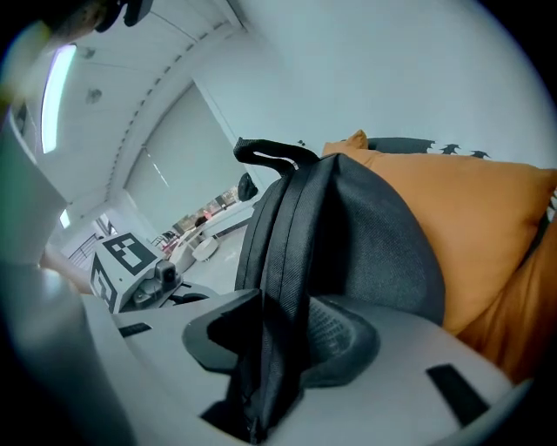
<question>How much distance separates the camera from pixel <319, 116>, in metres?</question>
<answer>1.240 m.</answer>
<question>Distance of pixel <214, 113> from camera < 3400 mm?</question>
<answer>yes</answer>
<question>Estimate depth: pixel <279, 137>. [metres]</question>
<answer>Roughly 1.662 m from the viewpoint.</answer>
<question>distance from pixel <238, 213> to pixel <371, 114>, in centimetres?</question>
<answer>Just about 244.6 cm.</answer>
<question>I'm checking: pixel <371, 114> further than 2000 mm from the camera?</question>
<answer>no</answer>
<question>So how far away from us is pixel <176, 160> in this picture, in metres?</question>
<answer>2.154 m from the camera.</answer>
